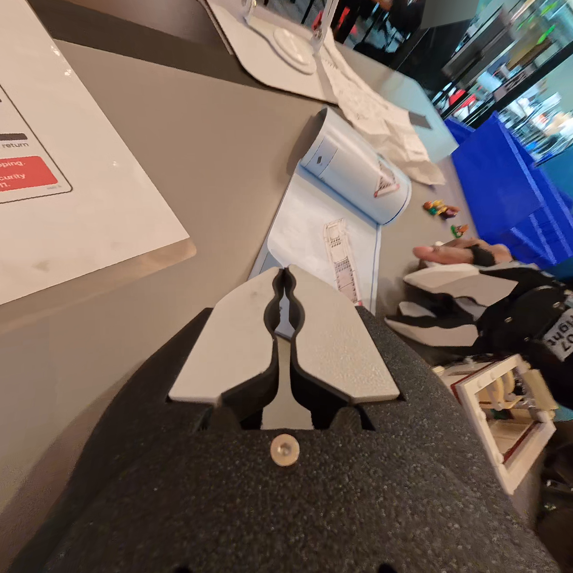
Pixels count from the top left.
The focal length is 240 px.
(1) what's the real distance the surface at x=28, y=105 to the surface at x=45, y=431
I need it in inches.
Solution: 7 inches
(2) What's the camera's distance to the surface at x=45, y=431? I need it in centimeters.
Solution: 11 centimeters
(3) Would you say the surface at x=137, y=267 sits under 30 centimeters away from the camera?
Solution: yes
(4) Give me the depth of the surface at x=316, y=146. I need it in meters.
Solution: 0.23 meters
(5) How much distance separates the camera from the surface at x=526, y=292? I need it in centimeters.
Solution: 20 centimeters
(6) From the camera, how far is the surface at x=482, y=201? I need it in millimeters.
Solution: 501 millimeters
